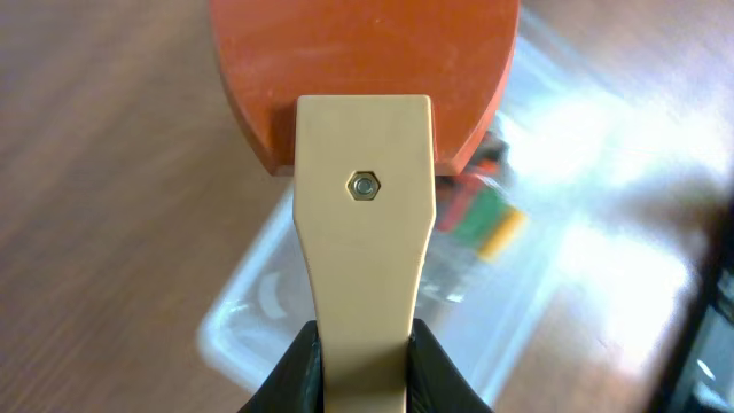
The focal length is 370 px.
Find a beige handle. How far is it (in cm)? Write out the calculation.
Position in the image: (362, 133)
Edges: (304, 254), (423, 254)
Apparent size = 423 - 304 = 119 px
Physical size ≈ 2.7 cm
Depth = focal length * physical size / apparent size = 370 * 2.7 / 119 = 8.4 cm
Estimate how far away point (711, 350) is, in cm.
39.5
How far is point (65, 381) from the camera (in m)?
0.281
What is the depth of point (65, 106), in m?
0.296
